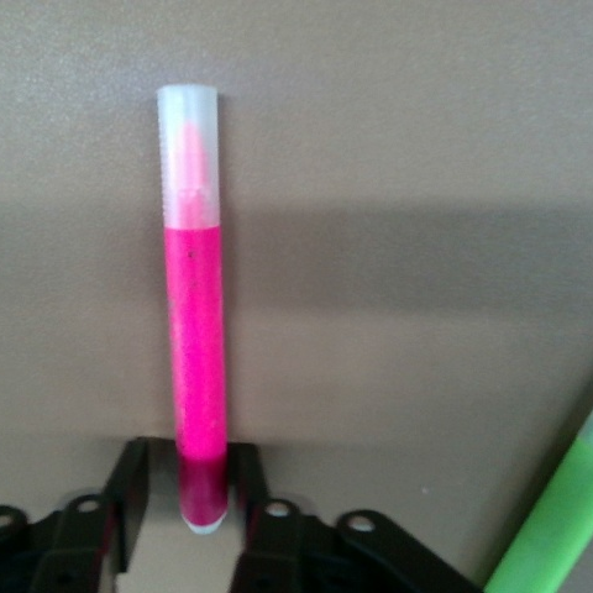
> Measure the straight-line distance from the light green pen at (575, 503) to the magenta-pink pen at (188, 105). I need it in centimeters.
about 16.0 centimetres
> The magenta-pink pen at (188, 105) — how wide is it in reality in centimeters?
about 1.5 centimetres
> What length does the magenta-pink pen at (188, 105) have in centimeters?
about 13.1 centimetres
